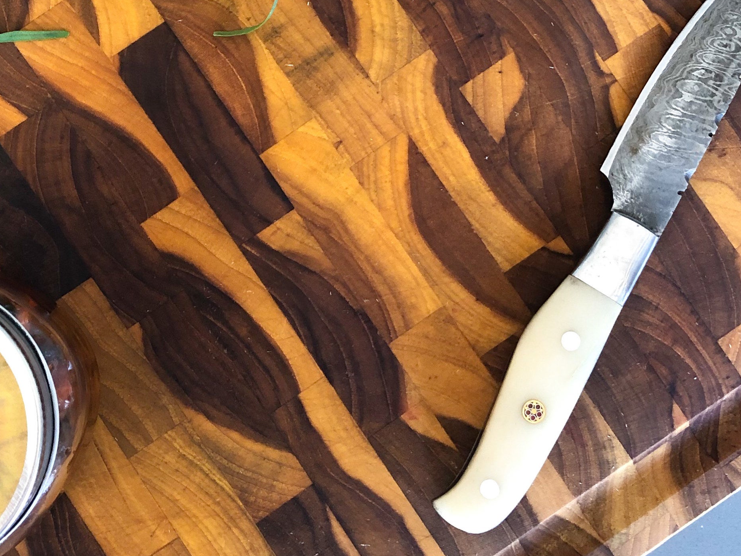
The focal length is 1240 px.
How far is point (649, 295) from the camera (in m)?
0.39
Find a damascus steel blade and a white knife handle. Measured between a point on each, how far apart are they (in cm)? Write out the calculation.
Damascus steel blade: pixel (691, 93), depth ≈ 37.9 cm
White knife handle: pixel (546, 381), depth ≈ 37.2 cm
Difference in the image plane ≈ 9.8 cm
Depth difference = 37.9 − 37.2 = 0.7 cm
Distance = √(difference in the image plane² + depth difference²) = √(9.8² + 0.7²) = 9.8 cm
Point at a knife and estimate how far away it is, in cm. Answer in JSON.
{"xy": [621, 242], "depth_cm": 37.3}
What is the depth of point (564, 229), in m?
0.39
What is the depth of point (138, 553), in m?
0.39
